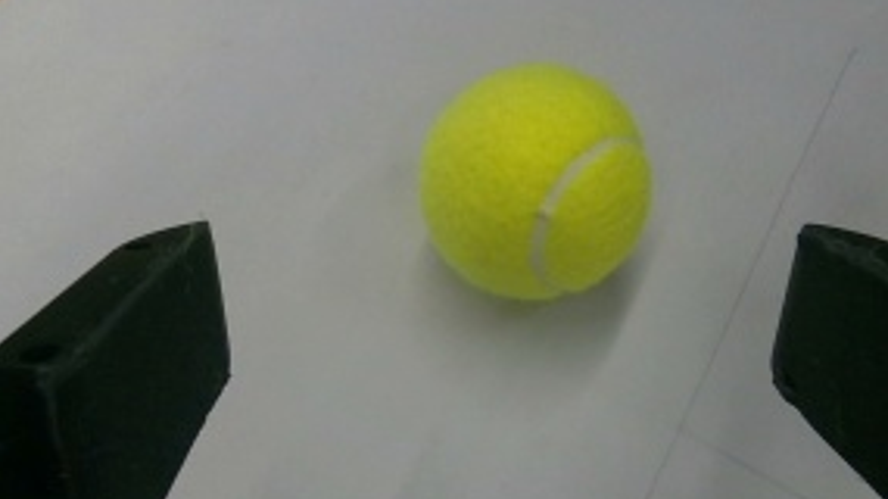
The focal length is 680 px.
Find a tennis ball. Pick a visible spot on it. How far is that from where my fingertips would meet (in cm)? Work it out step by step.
Where the fingertips would meet: at (487, 289), depth ≈ 10.8 cm
Tennis ball: at (534, 157), depth ≈ 16.6 cm
Ahead = object depth − fingertip depth = 16.6 − 10.8 = 5.8 cm
Right of the fingertips ≈ 1.4 cm
Down from the fingertips ≈ -3.5 cm
Straight-line distance = √(ahead² + right² + down²) = √(5.8² + 1.4² + (-3.5)²) = 6.9 cm
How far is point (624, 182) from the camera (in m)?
0.174
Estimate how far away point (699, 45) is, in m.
0.274
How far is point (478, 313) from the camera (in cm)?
21.6
